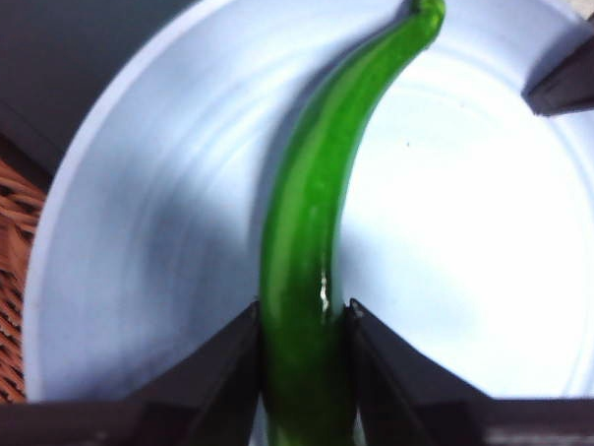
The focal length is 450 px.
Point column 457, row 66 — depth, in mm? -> Point column 457, row 66 sits about 158 millimetres away.
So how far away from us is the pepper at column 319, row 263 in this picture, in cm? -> 11.1 centimetres or so.
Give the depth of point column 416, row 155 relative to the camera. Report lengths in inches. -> The camera is 6.5 inches from point column 416, row 155.
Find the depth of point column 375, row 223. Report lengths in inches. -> 6.5 inches from the camera.
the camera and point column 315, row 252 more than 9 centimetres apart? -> yes
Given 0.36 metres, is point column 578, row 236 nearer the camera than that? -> yes
